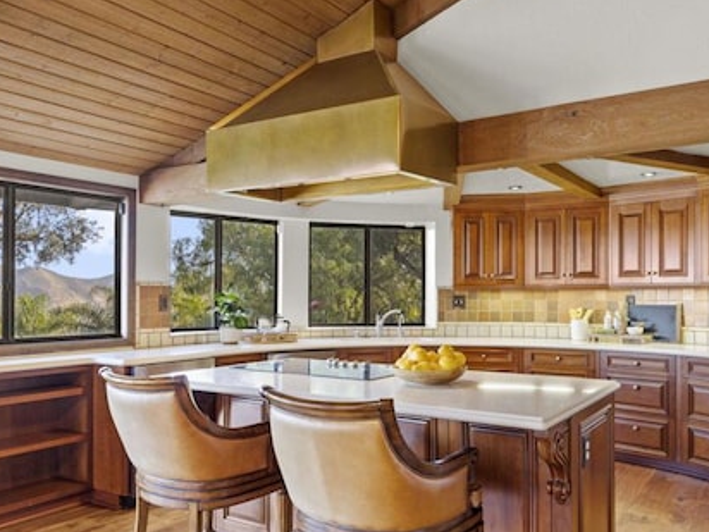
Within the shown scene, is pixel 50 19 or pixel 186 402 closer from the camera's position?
pixel 186 402

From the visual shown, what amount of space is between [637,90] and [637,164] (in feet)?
4.30

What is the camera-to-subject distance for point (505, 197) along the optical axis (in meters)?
5.66

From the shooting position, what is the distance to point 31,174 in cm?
409

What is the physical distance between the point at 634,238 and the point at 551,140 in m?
2.43

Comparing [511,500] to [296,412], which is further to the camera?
[511,500]

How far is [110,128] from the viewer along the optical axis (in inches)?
156

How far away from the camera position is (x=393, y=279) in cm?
603

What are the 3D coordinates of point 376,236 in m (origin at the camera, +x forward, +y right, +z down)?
(6.02, 0.22, -0.28)

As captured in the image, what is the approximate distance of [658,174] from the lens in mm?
4773

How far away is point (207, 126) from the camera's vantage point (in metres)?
4.19

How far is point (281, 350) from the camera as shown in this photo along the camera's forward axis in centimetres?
475

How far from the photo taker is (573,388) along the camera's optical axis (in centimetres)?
254

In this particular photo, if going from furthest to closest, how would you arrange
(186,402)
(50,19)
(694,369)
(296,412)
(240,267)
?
(240,267), (694,369), (50,19), (186,402), (296,412)

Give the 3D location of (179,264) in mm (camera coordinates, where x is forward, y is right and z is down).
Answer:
(5074, -1379, -8)

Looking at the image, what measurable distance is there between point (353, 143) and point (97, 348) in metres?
2.70

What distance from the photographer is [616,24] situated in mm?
2804

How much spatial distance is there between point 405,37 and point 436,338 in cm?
314

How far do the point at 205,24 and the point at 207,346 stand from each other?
232 centimetres

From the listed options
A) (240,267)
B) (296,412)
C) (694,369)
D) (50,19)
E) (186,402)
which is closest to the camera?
(296,412)

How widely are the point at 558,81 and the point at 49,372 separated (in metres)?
3.29

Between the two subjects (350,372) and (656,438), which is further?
(656,438)

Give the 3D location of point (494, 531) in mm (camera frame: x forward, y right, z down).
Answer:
(2351, 545, 1029)
